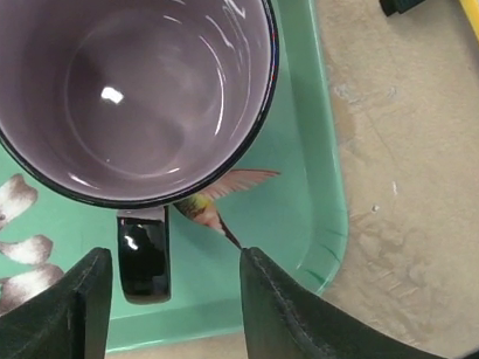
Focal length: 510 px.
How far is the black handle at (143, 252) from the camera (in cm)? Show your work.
Physical size ≈ 2.9 cm
Endpoints: (141, 210), (146, 303)
Apparent size = √((146 - 141)² + (303 - 210)²) = 93 px
Distance from the camera = focal length × physical size / apparent size = 510 × 2.9 / 93 = 15.9 cm
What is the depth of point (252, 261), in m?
0.13
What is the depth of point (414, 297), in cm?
24.1
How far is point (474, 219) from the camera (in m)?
0.24
